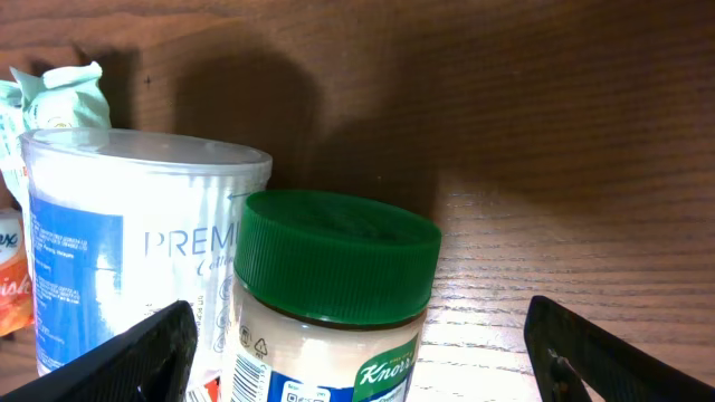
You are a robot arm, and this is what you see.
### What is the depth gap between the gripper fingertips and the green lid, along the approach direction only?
0.2 inches.

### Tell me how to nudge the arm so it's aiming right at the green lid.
Left by 0.2 inches, up by 0.8 inches.

